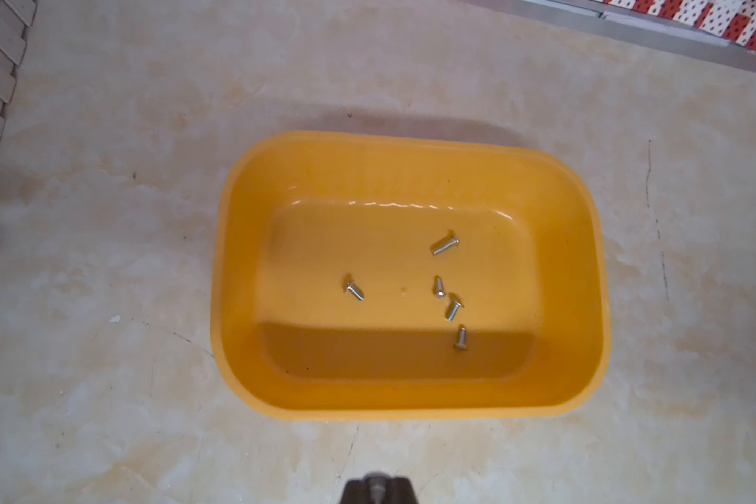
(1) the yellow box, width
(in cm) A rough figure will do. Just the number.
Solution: 16
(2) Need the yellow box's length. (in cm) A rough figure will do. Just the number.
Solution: 24
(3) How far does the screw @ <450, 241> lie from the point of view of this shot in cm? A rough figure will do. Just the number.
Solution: 28
